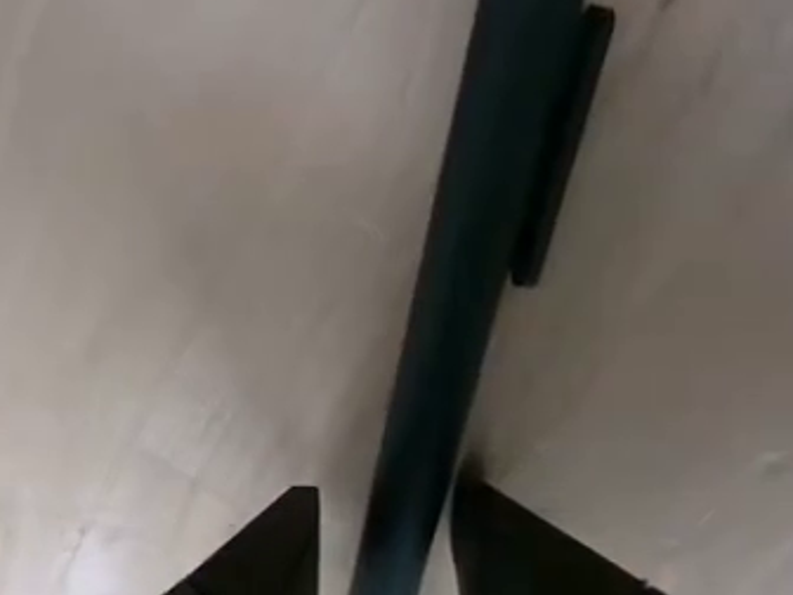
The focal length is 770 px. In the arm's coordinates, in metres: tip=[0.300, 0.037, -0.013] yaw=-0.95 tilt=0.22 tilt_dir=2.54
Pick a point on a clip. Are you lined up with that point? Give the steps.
Clip: at (565, 147)
Spot straight below the gripper: (389, 524)
Gap right in the image ≈ 0.017 m
Gap up in the image ≈ 0.053 m
Image right, in the arm's axes = (cos(yaw), sin(yaw)) = (cos(-0.95), sin(-0.95)) = (0.582, -0.813)
Image up, in the arm's axes = (-sin(yaw), cos(yaw)) = (0.813, 0.582)
Move = gap right × image right + gap up × image up = 0.017 × (0.582, -0.813) + 0.053 × (0.813, 0.582) = (0.053, 0.017) m
Goal = tip + move = (0.300, 0.037) + (0.053, 0.017) = (0.353, 0.054) m
Length of the move = √(0.053² + 0.017²) = 0.056 m
Lined up (within 0.02 m)? 0.056 ≥ 0.02, so no
